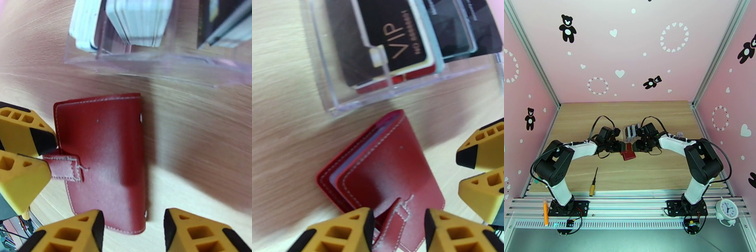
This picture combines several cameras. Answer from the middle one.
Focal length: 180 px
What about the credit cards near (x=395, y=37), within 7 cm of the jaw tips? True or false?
false

